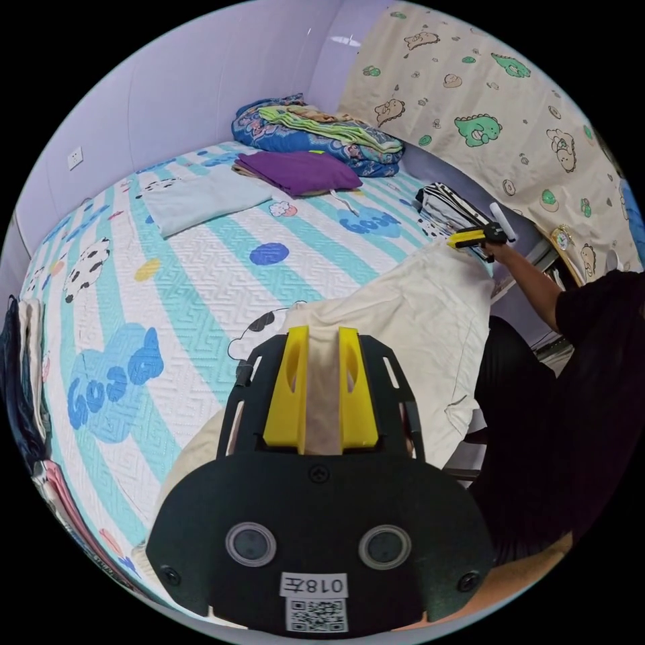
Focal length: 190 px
| pixel (213, 270) depth | 289 mm |
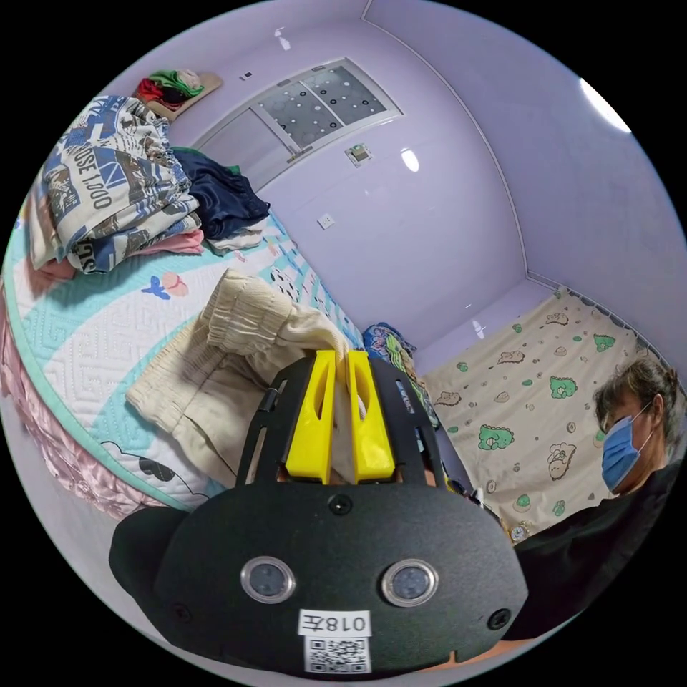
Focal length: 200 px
| pixel (496, 330) depth | 1686 mm |
